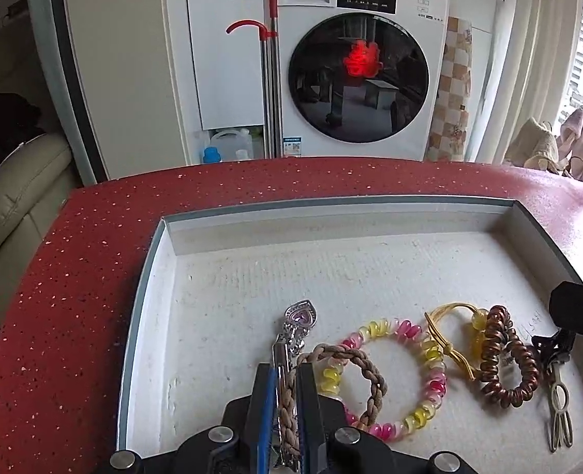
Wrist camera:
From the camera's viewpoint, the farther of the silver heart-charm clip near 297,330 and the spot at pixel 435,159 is the spot at pixel 435,159.
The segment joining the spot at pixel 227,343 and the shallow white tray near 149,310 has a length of 4.8 centimetres.
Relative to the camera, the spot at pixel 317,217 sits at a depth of 22.2 centimetres.
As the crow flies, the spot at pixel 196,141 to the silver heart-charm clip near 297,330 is 94.3 centimetres.
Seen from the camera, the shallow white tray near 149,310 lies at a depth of 16.2 centimetres.
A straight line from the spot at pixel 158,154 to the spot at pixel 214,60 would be 40.2 centimetres long.
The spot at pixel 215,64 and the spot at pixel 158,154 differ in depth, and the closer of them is the spot at pixel 158,154.
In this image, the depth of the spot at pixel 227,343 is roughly 16.9 centimetres.
